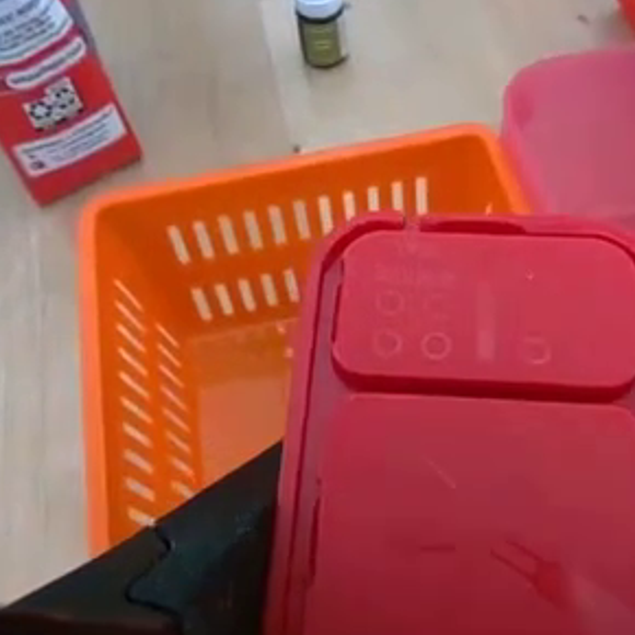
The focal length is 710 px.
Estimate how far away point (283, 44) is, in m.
0.295
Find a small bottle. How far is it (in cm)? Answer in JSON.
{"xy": [320, 3], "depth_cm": 26.3}
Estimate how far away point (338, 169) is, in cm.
19.1
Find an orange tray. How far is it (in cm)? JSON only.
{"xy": [198, 244], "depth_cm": 20.0}
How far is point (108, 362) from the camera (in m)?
0.171
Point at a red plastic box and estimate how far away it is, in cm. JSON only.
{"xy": [485, 609], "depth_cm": 7.7}
